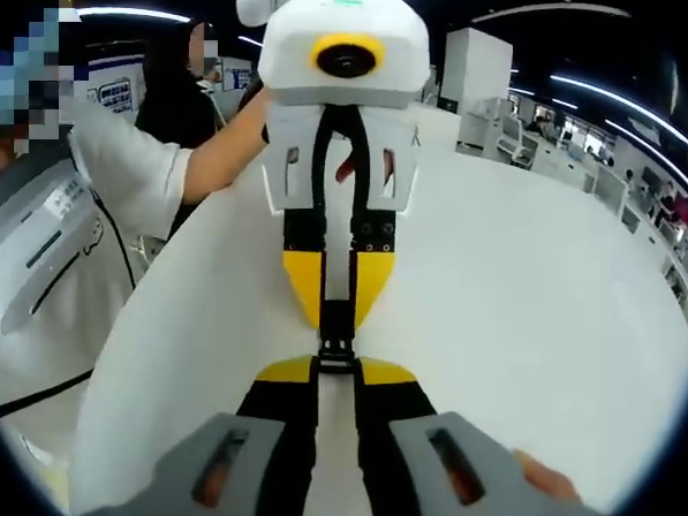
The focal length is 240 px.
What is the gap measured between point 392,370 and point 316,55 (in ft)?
0.434

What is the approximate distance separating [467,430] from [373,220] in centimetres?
11.2

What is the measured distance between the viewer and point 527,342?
0.454ft

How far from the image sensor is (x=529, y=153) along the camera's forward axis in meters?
2.176

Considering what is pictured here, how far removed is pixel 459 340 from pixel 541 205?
1.272 ft

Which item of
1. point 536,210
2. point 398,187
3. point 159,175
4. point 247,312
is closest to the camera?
point 398,187

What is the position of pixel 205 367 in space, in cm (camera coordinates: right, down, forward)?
(-8.4, 6.8, 12.1)

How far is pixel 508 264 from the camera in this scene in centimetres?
20.7

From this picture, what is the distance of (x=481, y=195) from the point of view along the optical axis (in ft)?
1.096

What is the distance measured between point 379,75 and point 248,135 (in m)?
0.221

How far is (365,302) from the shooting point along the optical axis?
0.468 ft

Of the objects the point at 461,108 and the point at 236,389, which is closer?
the point at 236,389

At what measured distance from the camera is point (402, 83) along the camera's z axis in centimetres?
8.6

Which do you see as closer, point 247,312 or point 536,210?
point 247,312

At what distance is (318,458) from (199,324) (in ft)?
0.383

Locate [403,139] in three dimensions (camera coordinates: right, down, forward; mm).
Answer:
(34, -66, 123)

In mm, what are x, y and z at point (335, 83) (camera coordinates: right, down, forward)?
(-3, -77, 88)

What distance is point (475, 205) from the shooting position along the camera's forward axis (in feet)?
0.989

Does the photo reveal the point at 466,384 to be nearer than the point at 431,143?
Yes

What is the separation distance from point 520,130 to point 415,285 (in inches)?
131.72

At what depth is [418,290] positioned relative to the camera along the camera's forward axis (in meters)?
0.179

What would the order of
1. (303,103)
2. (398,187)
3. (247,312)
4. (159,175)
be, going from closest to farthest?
(303,103) → (398,187) → (247,312) → (159,175)

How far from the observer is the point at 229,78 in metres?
3.049
